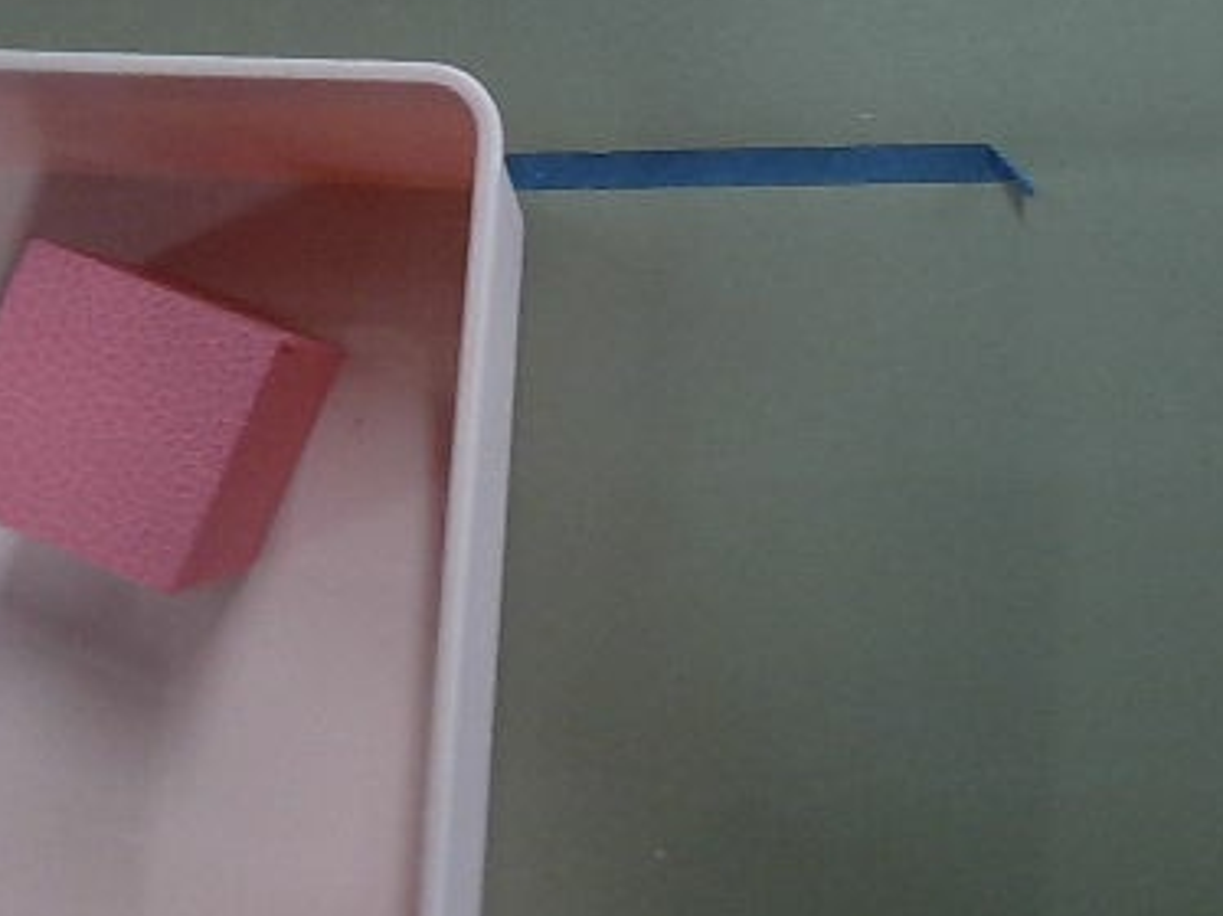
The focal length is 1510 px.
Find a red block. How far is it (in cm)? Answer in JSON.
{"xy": [132, 420], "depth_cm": 33.4}
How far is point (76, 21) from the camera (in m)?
0.41
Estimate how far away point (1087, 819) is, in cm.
38.0
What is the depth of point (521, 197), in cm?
39.8
